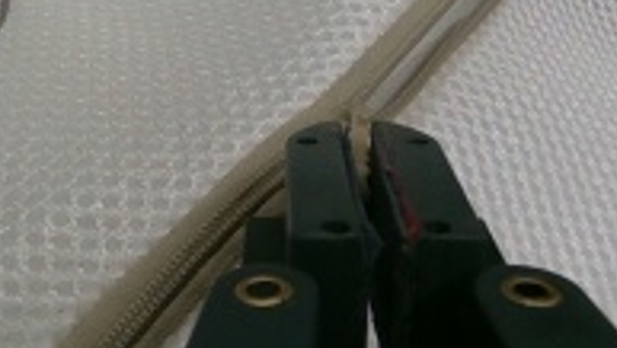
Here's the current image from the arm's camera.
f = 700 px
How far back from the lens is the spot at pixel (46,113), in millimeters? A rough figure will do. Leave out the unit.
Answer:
157
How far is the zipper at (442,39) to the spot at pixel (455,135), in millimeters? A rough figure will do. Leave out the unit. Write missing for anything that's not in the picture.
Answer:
27
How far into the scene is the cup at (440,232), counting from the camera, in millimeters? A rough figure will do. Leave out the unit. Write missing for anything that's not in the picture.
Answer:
missing
